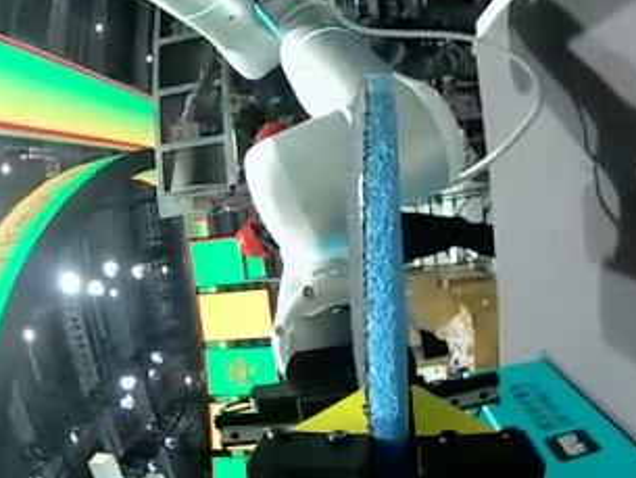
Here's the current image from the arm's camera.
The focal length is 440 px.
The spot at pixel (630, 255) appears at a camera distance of 0.38 m.
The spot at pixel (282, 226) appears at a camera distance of 0.34 m.
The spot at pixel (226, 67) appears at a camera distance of 2.25 m.
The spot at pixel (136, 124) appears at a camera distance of 5.49 m.
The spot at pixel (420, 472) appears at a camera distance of 0.07 m.
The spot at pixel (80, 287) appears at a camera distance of 5.11 m.
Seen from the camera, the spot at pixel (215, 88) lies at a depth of 2.27 m.
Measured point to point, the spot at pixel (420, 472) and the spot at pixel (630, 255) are 0.43 m apart.
